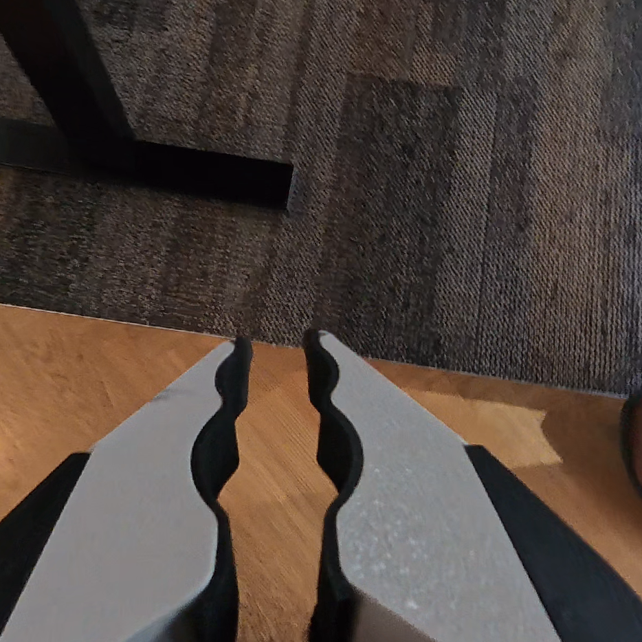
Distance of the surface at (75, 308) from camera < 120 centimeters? yes
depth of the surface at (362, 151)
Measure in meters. about 0.940 meters
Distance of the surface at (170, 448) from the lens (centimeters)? about 9.2 centimeters
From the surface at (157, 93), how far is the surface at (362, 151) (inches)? about 13.8 inches
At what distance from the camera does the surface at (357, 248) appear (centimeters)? about 88.7 centimeters
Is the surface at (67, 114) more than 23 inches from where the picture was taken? yes
